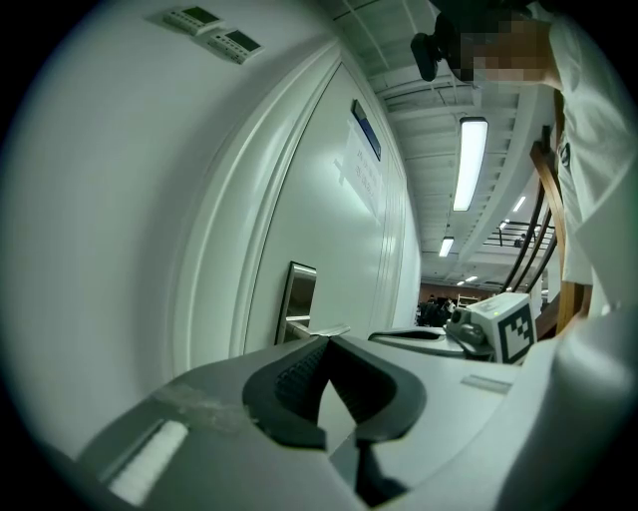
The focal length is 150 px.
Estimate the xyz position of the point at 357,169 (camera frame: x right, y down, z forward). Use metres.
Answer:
(0.122, -0.292, 0.452)

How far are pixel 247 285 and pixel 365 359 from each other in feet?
0.62

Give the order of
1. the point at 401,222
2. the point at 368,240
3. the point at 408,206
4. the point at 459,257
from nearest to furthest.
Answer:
the point at 368,240 → the point at 401,222 → the point at 408,206 → the point at 459,257

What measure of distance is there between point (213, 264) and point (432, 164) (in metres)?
1.86

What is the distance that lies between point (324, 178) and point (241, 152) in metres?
0.21

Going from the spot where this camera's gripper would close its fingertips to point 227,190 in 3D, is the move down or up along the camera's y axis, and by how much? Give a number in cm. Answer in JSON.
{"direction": "up", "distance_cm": 13.5}

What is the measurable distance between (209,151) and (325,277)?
12.83 inches

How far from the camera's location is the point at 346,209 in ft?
1.35

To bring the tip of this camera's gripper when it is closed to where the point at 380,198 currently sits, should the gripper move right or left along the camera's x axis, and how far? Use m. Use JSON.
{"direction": "right", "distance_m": 0.261}

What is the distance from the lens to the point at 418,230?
215.6cm

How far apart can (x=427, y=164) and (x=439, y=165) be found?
4.86 inches

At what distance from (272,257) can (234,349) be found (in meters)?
0.16

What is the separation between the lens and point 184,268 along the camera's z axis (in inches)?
4.92

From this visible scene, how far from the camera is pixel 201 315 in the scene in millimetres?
143

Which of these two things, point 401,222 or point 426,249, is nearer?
point 401,222

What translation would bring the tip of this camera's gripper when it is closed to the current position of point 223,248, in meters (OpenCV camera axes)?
(-0.127, -0.064, 0.057)

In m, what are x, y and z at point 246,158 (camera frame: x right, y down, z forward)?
(-0.100, -0.133, 0.170)

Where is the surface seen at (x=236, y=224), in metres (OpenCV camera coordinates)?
(-0.110, -0.043, 0.180)

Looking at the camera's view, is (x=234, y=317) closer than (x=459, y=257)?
Yes

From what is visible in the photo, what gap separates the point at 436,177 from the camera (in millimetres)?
1292

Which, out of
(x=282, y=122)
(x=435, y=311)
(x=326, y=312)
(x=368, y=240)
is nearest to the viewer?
(x=282, y=122)

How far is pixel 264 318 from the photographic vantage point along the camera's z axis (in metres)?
0.23

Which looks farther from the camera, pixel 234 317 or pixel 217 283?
pixel 234 317

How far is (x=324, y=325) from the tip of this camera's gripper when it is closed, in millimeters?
297

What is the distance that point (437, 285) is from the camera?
399.1 centimetres

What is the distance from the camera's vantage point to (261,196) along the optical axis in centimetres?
21.0

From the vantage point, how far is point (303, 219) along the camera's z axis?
29.0 cm
